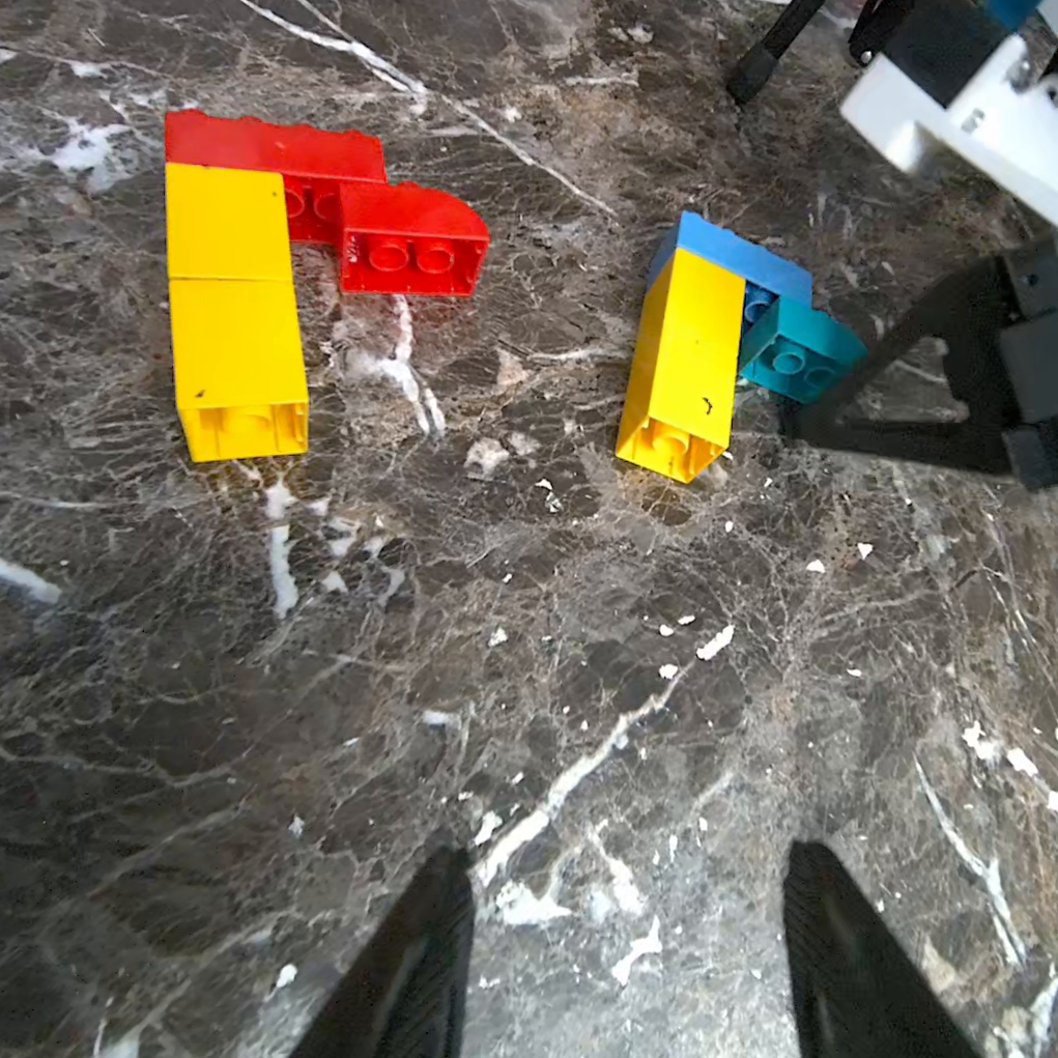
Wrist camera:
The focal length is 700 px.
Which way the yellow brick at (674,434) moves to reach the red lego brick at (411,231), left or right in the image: left.
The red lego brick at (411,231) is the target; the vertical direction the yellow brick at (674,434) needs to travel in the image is up.
